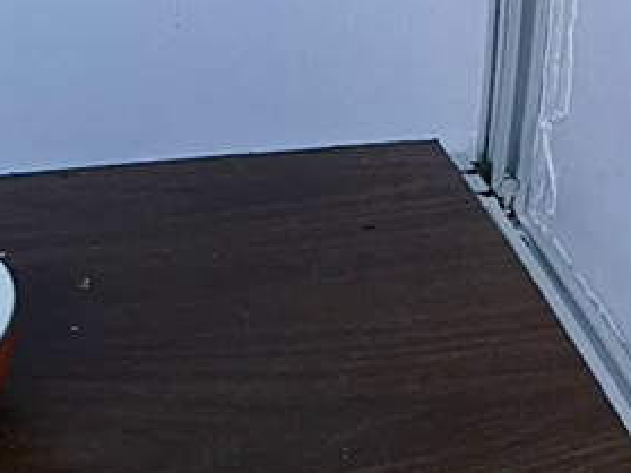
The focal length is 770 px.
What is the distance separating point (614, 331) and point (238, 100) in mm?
264

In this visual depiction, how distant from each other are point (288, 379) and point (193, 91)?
0.222 m

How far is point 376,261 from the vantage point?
0.389 m

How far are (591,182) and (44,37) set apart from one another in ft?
1.105

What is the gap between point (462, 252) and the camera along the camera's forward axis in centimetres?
39.4

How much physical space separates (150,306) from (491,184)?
25.8 cm

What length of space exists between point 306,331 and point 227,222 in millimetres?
103

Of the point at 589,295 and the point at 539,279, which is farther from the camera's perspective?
the point at 589,295

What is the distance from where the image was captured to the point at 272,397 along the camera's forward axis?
11.99 inches

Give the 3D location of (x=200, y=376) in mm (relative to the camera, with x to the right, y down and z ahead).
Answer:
(-47, 59, 314)

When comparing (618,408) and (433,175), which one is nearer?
(618,408)

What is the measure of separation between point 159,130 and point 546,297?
257mm

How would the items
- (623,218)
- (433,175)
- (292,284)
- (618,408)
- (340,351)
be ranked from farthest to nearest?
(433,175), (623,218), (292,284), (340,351), (618,408)

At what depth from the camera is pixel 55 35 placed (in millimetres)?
433

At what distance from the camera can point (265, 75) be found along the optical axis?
18.49 inches

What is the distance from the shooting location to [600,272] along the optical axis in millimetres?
423

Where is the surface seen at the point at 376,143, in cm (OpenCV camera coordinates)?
(4.0, -6.1, 50.3)

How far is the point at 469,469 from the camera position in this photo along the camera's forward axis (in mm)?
273

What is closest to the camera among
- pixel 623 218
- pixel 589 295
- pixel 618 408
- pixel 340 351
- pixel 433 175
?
pixel 618 408

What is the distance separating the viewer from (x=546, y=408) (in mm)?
299

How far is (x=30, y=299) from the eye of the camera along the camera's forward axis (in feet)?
1.169

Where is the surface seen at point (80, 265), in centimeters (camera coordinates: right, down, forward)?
(-12.0, 1.6, 38.0)

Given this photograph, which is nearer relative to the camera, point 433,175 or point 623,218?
point 623,218
